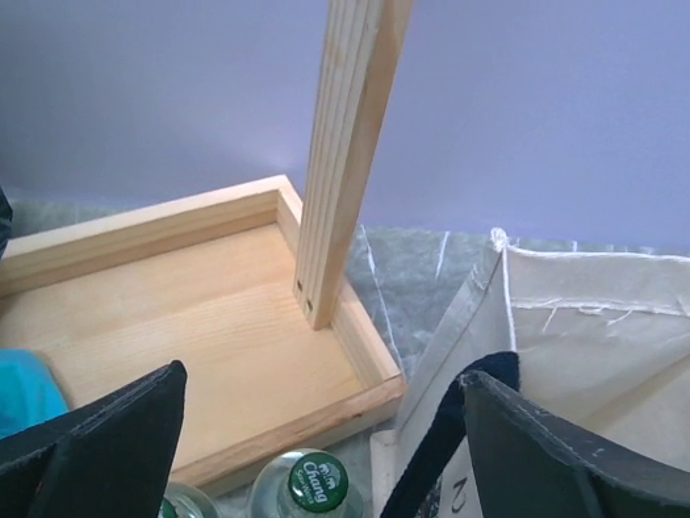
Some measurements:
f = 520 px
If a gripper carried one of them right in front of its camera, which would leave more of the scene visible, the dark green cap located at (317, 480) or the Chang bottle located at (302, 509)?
The dark green cap
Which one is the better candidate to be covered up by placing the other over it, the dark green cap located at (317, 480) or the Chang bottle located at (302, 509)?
The dark green cap
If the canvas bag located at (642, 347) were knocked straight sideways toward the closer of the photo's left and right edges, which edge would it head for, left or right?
Right
